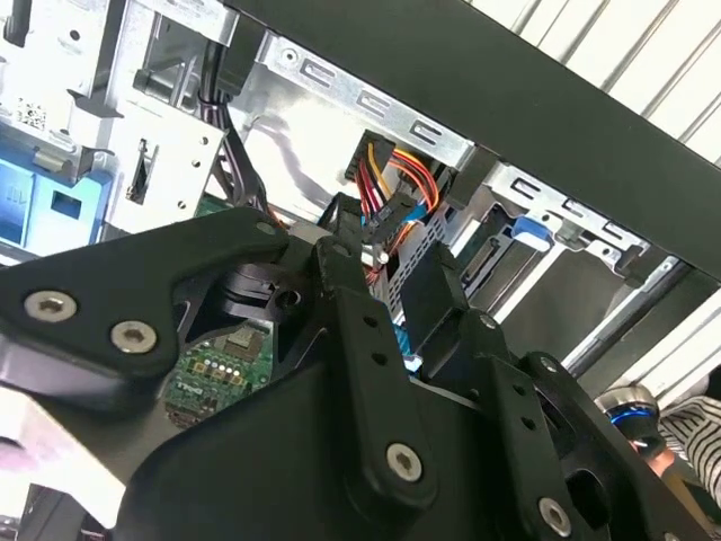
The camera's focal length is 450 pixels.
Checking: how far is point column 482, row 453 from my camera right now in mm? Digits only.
81

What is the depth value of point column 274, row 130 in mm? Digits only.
331

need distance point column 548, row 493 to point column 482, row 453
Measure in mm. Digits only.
13

